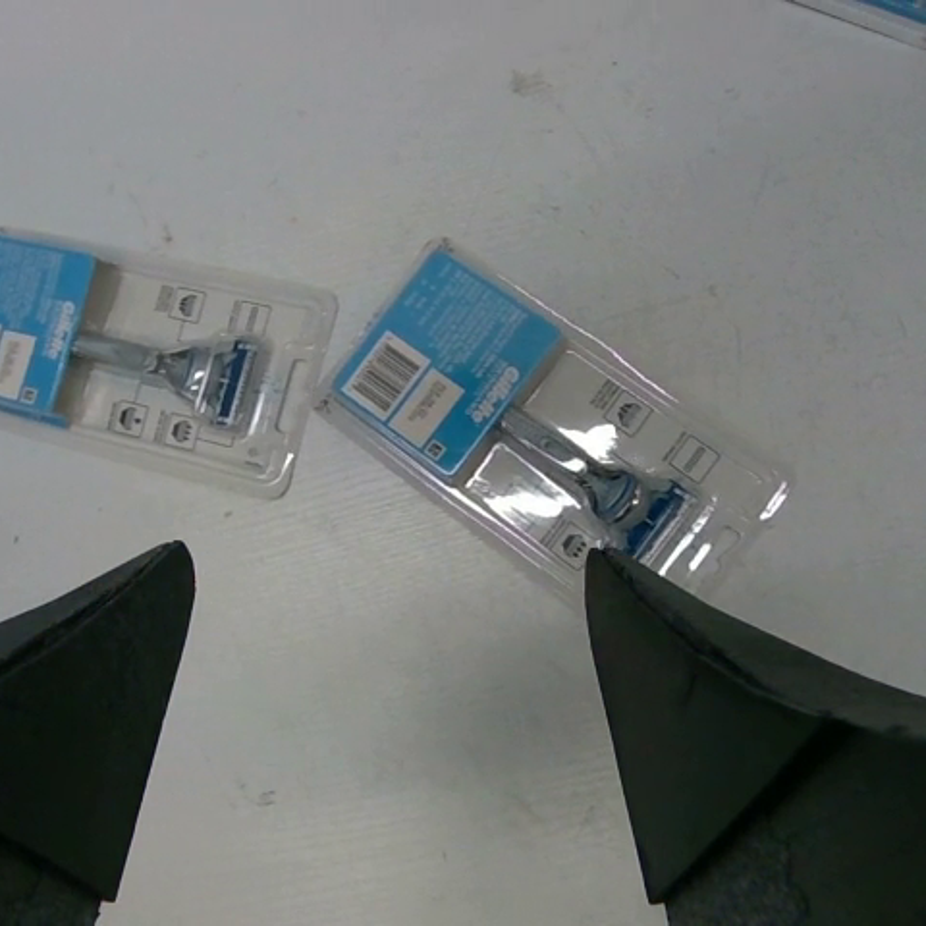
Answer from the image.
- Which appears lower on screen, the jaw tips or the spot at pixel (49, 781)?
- The spot at pixel (49, 781).
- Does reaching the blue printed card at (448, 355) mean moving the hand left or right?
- Right.
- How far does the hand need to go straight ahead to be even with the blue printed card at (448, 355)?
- 0.167 metres.
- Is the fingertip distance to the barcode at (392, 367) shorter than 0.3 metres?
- Yes.
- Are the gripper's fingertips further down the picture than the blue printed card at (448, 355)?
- Yes.
